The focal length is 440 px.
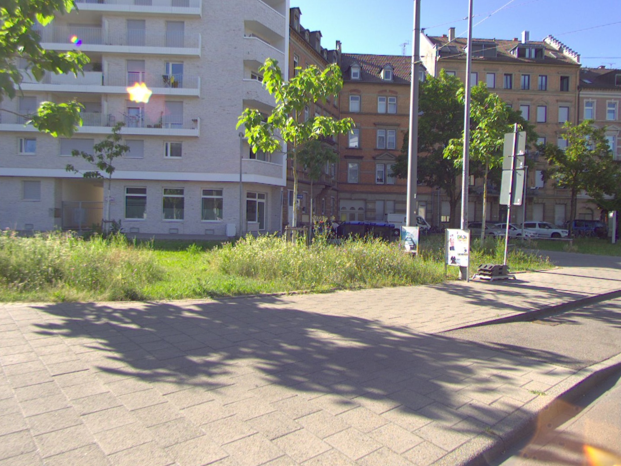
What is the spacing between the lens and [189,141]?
31283mm

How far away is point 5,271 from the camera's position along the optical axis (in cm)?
735

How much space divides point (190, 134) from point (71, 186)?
11104 millimetres

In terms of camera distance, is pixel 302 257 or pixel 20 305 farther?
pixel 302 257

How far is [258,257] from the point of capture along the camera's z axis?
379 inches

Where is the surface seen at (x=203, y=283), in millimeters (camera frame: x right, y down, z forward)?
(-1885, 855, 7726)

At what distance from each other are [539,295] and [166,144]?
27962 millimetres

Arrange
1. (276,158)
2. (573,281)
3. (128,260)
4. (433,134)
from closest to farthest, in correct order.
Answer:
(128,260)
(573,281)
(433,134)
(276,158)

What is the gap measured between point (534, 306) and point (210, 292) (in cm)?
582

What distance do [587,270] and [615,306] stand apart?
6.44 metres

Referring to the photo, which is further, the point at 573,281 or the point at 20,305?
the point at 573,281

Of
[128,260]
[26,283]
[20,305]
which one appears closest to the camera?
[20,305]

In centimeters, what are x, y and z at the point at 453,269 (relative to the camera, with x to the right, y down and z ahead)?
(380, 93, 1186)

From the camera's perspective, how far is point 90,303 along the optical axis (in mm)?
6385

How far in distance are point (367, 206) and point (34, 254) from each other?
40.9 metres

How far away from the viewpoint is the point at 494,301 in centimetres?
826

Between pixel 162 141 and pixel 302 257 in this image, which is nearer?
pixel 302 257

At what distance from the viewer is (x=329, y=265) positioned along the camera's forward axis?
31.5 ft

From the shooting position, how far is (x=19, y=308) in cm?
581

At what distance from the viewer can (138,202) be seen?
31.9m

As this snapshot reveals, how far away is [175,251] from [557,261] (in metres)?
14.7

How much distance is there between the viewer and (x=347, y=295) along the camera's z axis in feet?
26.1

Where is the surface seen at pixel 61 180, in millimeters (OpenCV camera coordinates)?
(-18506, -3739, 32401)
